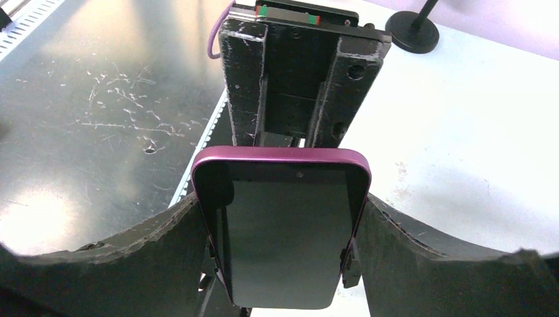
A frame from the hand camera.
1. Using depth, how far is the point at <52, 122> from the point at <40, 99>?
[1] 48 millimetres
[2] 24 millimetres
1
2. I'd like the distance from the camera to the point at <140, 160>.
[1] 217 millimetres
[2] 121 millimetres
[3] 391 millimetres
[4] 67 millimetres
3
3. So is the point at <52, 122> further from the camera than 550 millimetres, would you say?
[1] Yes
[2] No
2
4. At what distance from the camera does the point at <287, 154> appear?
[1] 48 millimetres
[2] 103 millimetres
[3] 223 millimetres
[4] 22 millimetres
2
5. Could you estimate how far the point at <65, 238> is from the camera?
[1] 1749 millimetres
[2] 582 millimetres
[3] 1009 millimetres
[4] 335 millimetres
4
